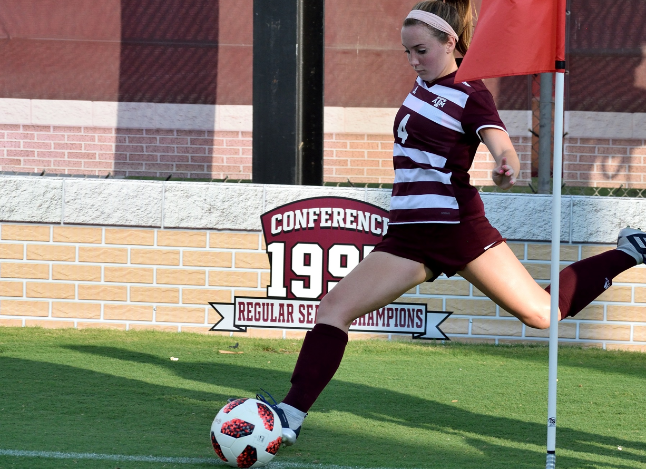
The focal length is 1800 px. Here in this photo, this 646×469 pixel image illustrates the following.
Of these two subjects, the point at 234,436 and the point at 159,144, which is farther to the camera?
the point at 159,144

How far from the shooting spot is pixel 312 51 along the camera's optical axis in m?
14.4

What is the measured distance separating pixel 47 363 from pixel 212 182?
3.26 m

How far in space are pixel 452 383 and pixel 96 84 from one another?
750 centimetres

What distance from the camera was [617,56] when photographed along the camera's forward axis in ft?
48.2

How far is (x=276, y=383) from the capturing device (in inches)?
448

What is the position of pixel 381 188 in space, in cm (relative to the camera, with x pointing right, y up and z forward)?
(46, 36, 1418)

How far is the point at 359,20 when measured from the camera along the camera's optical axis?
54.6 feet

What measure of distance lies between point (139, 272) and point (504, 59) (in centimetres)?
724

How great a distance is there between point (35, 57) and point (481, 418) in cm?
874

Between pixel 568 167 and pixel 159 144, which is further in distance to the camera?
pixel 159 144

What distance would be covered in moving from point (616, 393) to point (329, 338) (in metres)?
3.68

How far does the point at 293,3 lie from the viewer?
46.5ft

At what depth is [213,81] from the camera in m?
17.9

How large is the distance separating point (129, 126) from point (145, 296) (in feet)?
12.9

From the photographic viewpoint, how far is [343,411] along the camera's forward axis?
10153 millimetres

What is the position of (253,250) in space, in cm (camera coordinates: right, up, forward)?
(-54, -12, 1411)

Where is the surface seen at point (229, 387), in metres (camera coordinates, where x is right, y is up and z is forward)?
(-0.58, -0.95, 11.16)

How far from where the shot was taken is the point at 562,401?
1085 centimetres

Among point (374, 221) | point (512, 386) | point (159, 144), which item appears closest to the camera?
point (512, 386)

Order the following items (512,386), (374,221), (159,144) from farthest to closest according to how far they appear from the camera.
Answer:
(159,144) → (374,221) → (512,386)

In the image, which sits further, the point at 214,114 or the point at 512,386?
the point at 214,114

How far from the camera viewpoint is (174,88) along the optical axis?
18.1 metres
